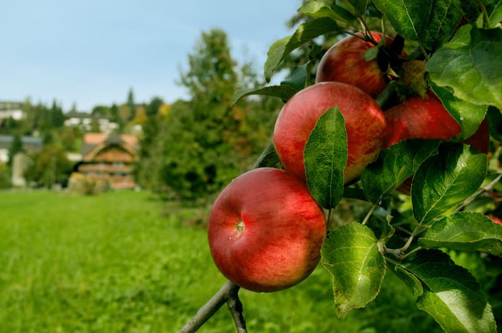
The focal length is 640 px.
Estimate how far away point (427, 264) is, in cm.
40.9
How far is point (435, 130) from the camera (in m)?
0.412
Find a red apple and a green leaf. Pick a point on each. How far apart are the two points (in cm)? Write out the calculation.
Red apple: pixel (265, 230), depth ≈ 41.3 cm
Green leaf: pixel (326, 158), depth ≈ 41.0 cm
Difference in the image plane ≈ 6.0 cm
Depth difference = 41.3 − 41.0 = 0.3 cm
Straight-line distance = √(difference in the image plane² + depth difference²) = √(6.0² + 0.3²) = 6.0 cm
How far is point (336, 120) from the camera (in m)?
0.409
